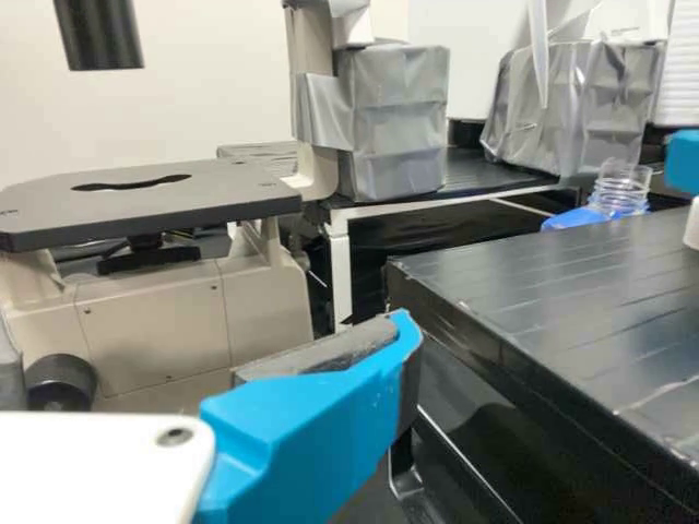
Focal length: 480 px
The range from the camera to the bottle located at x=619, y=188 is 13.4 inches.
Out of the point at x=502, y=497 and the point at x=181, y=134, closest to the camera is the point at x=502, y=497.
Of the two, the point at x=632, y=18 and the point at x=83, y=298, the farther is the point at x=632, y=18.
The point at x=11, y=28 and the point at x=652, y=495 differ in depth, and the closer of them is the point at x=652, y=495.
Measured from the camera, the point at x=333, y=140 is 13.8 inches away.
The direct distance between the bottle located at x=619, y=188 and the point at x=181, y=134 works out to 31.0 inches.
